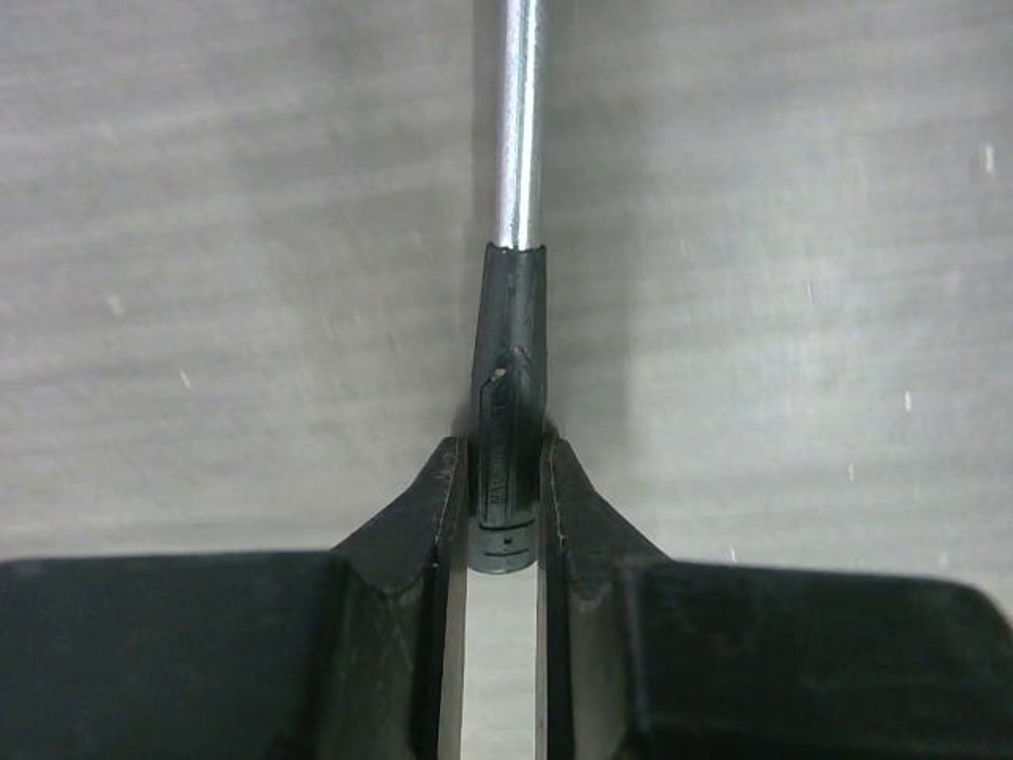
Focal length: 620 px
I'm curious how wide the dark tool handle at pixel (508, 371) is. -> Maybe 1.6 centimeters.
What distance separates the dark tool handle at pixel (508, 371) from the silver shaft at pixel (518, 201)? -> approx 3.4 centimeters
Range to the dark tool handle at pixel (508, 371)? -> 12.9 centimeters or so.
